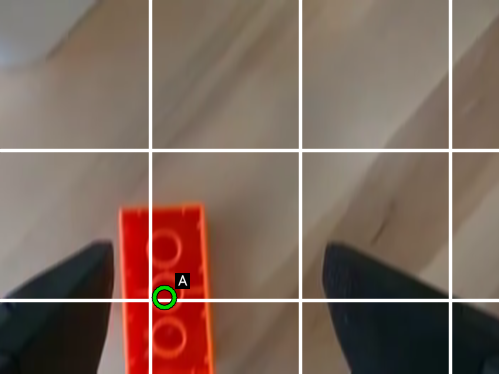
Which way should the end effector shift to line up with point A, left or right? left
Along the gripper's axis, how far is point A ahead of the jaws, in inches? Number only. 2.0
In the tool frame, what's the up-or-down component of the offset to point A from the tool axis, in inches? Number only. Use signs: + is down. 1.6
